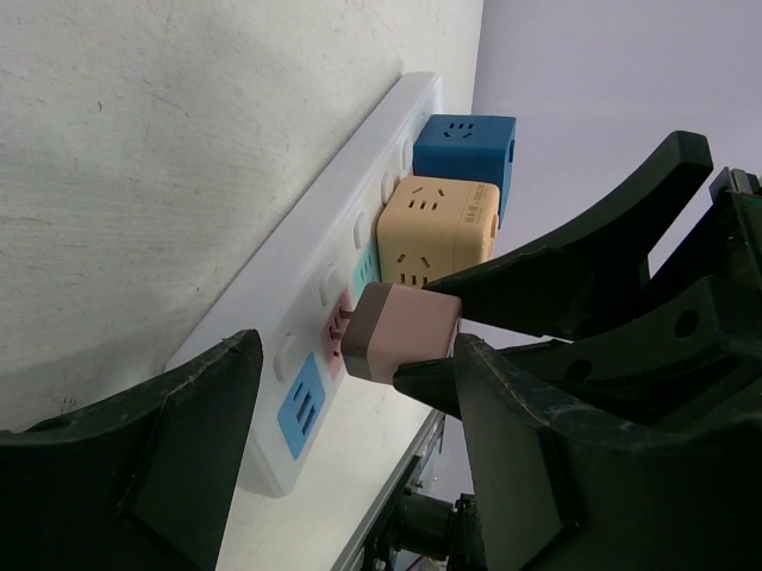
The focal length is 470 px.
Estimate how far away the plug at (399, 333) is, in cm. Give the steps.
True size ≈ 4.4 cm
Edges: (388, 385), (410, 287)
Size in the image = √((410 − 388)² + (385 − 287)²) = 100 px
Depth = focal length × true size / size in the image = 470 × 4.4 / 100 = 20.7 cm
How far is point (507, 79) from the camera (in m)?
0.728
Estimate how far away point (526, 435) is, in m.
0.077
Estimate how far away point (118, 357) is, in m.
0.139
